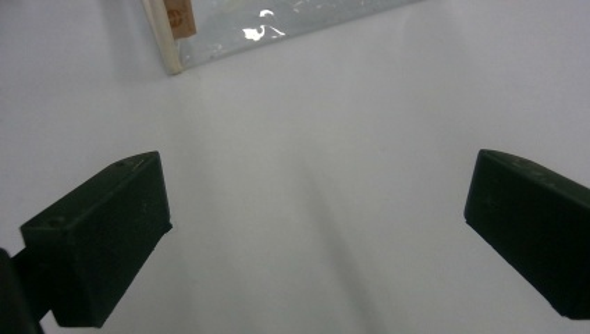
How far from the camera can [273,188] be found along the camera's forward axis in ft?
0.65

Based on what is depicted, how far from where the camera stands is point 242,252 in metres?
0.18

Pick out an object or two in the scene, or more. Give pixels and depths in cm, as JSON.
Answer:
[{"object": "white board", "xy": [313, 139], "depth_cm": 21.1}]

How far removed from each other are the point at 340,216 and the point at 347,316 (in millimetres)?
57

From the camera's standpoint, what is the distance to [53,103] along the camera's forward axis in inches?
8.83

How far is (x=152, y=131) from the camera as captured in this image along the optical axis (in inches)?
8.44

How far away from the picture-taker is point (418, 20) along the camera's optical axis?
0.832 feet

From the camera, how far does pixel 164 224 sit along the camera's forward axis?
84 millimetres

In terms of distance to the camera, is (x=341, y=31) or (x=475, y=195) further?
(x=341, y=31)

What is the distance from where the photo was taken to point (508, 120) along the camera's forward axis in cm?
21.6

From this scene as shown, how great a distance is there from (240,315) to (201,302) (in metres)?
0.02

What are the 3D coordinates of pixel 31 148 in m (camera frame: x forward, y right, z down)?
(0.210, -0.184, -0.013)

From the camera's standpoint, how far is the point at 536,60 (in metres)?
0.24

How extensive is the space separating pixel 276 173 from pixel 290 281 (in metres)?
0.07

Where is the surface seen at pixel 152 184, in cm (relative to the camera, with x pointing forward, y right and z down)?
(7.9, -3.7, 0.5)

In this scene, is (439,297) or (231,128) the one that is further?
(231,128)

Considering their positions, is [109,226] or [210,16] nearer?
[109,226]

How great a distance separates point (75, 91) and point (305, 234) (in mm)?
204
